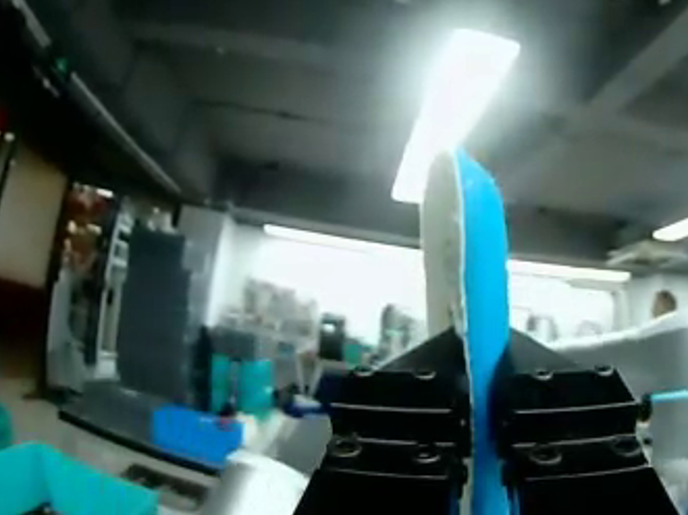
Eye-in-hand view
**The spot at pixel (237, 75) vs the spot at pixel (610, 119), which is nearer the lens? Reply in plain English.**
Between the spot at pixel (237, 75) and the spot at pixel (610, 119), the one closer to the camera is the spot at pixel (610, 119).

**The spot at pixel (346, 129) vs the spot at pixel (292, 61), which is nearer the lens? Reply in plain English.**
Between the spot at pixel (346, 129) and the spot at pixel (292, 61), the one closer to the camera is the spot at pixel (292, 61).

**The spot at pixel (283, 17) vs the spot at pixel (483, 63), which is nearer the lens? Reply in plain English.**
Between the spot at pixel (283, 17) and the spot at pixel (483, 63), the one closer to the camera is the spot at pixel (483, 63).

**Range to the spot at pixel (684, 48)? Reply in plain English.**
The spot at pixel (684, 48) appears at a camera distance of 1.42 m.

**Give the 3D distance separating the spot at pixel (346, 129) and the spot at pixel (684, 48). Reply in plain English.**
The distance from the spot at pixel (346, 129) to the spot at pixel (684, 48) is 2.72 m.

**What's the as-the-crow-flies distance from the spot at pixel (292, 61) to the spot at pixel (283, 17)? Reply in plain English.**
The actual distance between the spot at pixel (292, 61) and the spot at pixel (283, 17) is close to 0.40 m.

